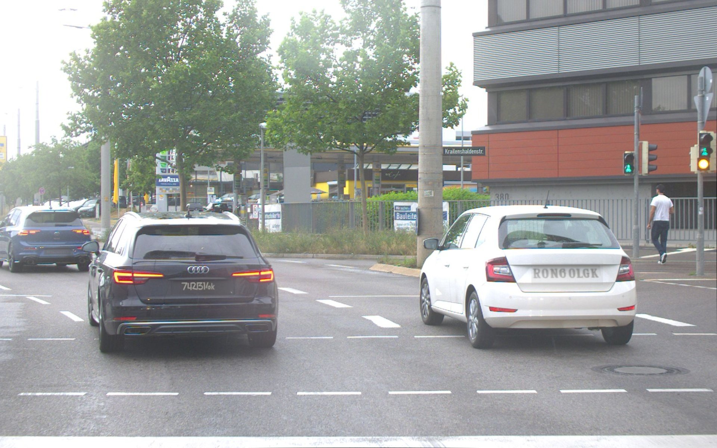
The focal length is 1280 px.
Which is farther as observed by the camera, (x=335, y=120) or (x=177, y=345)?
(x=335, y=120)

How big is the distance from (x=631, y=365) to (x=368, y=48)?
2666 centimetres

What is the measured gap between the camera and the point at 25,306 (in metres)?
18.7

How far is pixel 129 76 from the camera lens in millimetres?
43607

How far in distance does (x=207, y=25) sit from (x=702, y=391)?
37.0 m

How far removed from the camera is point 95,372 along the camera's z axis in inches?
456

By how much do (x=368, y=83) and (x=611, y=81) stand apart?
52.9 ft

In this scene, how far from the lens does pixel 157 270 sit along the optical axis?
11.7 m

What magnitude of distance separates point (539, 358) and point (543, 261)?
0.92 metres

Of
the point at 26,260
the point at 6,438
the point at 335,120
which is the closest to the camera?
the point at 6,438

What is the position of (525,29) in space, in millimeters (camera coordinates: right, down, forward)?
(6684, -7467, 50534)

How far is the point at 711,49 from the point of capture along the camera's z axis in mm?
44890

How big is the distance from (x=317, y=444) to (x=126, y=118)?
39042 millimetres

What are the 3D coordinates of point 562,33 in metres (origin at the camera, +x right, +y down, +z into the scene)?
(7.95, -7.15, 49.33)

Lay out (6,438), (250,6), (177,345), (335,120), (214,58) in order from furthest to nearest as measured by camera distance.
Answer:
1. (250,6)
2. (214,58)
3. (335,120)
4. (177,345)
5. (6,438)

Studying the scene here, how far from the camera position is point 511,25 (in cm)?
5164

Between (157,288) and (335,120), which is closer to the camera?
(157,288)

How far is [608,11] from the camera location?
4861 cm

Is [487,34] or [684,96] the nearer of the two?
[684,96]

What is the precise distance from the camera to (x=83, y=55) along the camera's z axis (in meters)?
45.5

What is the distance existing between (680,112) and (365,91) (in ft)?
50.6

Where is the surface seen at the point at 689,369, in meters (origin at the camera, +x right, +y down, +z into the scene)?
(3.00, 1.34, 11.51)

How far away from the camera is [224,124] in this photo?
162 ft
